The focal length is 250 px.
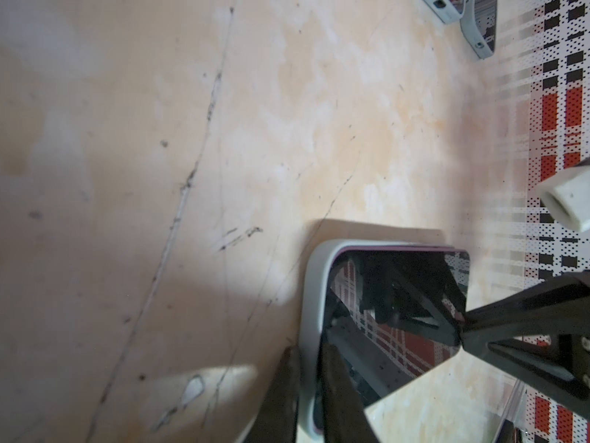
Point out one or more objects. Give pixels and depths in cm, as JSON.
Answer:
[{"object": "grey phone case", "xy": [315, 276], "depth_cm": 9.7}]

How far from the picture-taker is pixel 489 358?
16.6 cm

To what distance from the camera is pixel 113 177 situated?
2.48 inches

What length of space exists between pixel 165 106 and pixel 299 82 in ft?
0.167

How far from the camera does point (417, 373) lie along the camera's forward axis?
0.138 metres

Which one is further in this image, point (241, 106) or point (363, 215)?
point (363, 215)

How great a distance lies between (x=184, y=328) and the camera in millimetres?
75

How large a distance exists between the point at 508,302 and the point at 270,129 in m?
0.202

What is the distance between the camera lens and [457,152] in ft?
0.676

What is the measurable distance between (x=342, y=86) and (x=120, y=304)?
0.365 ft

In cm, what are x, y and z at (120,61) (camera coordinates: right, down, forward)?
(-4.2, -3.6, 6.3)

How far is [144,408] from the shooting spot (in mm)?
69

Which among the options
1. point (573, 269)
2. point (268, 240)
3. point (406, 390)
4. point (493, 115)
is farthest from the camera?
point (573, 269)

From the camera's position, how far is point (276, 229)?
9.3cm

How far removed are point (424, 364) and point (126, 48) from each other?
18.5cm

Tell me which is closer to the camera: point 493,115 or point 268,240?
point 268,240

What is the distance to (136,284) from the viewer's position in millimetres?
67

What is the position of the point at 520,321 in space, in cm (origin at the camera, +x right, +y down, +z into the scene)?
(14.3, 5.9, 14.9)
